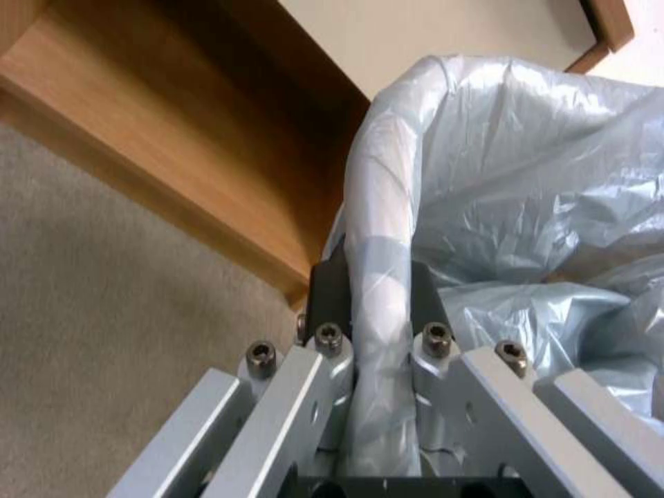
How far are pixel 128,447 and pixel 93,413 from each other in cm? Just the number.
4.1
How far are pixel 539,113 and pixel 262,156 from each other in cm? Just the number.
41.9
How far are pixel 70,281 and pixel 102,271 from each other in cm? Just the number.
2.9
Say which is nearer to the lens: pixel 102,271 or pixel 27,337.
pixel 27,337
